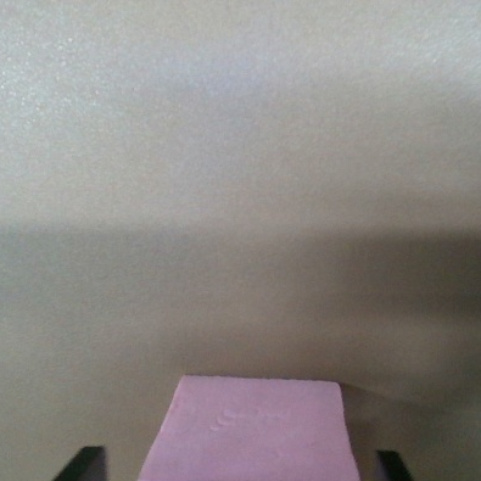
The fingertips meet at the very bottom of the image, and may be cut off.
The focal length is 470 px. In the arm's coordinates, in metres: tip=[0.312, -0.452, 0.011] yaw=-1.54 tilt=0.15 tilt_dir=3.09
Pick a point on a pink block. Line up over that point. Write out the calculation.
Pink block: pixel (246, 470)
Where the gripper would land: (240, 475)
Error right in the image ≈ 0.005 m
Error up in the image ≈ 0.025 m
Image right, in the arm's axes = (cos(yaw), sin(yaw)) = (cos(-1.54), sin(-1.54)) = (0.031, -1.000)
Image up, in the arm's axes = (-sin(yaw), cos(yaw)) = (1.000, 0.031)
Move = error right × image right + error up × image up = 0.005 × (0.031, -1.000) + 0.025 × (1.000, 0.031) = (0.025, -0.004) m
New position = tip + move = (0.312, -0.452) + (0.025, -0.004) = (0.337, -0.456) m
Length of the move = √(0.025² + (-0.004)²) = 0.025 m
Already lined up (within 0.02 m)? 0.025 ≥ 0.02, so no
